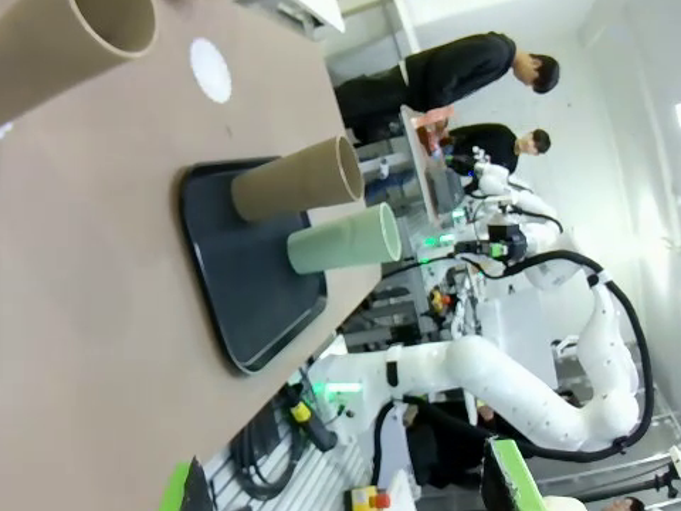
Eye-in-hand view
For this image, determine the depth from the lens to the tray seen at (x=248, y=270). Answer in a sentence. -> From the lens, the tray seen at (x=248, y=270) is about 0.670 meters away.
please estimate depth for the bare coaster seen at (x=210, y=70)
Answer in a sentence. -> The distance between the lens and the bare coaster seen at (x=210, y=70) is 0.675 meters.
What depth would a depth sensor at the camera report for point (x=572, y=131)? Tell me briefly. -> The z-distance from the camera to point (x=572, y=131) is 4.509 meters.
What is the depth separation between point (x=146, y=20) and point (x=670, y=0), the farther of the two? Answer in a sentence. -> Subtracting the depth of point (x=146, y=20) from that of point (x=670, y=0) gives 2.359 meters.
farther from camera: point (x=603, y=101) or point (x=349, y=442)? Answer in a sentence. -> In this photo, of point (x=603, y=101) and point (x=349, y=442), the more distant one is point (x=603, y=101).
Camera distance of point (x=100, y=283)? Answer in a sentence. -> As far as I can tell, point (x=100, y=283) is 0.420 meters from the camera.
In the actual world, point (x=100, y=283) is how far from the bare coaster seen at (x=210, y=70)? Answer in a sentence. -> The distance from point (x=100, y=283) to the bare coaster seen at (x=210, y=70) is 0.381 meters.
